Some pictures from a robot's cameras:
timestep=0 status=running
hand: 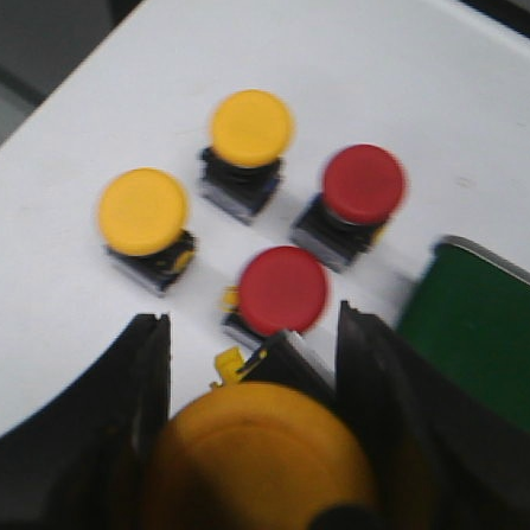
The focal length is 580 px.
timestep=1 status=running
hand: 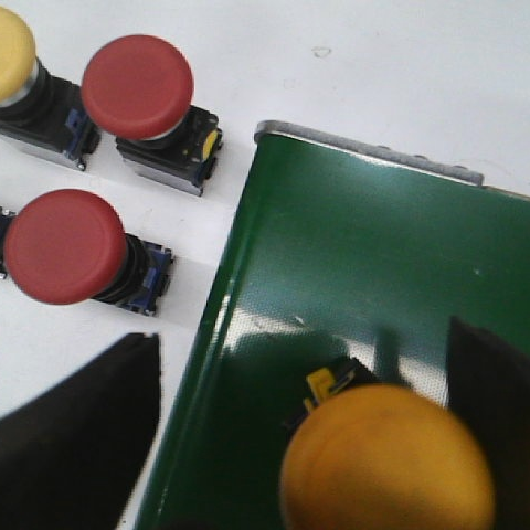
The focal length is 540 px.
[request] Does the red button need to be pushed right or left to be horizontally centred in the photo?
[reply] Right.
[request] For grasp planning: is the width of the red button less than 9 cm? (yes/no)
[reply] Yes.
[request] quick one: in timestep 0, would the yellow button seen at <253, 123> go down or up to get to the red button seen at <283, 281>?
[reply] Down.
